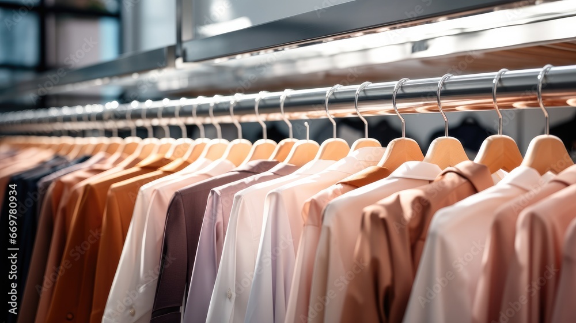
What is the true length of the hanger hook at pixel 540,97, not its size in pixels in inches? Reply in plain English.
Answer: Estimated 3.3 in.
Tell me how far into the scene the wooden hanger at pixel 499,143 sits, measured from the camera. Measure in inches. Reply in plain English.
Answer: It's about 45.0 in away.
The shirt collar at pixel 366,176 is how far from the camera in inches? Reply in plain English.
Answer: Around 45.3 in.
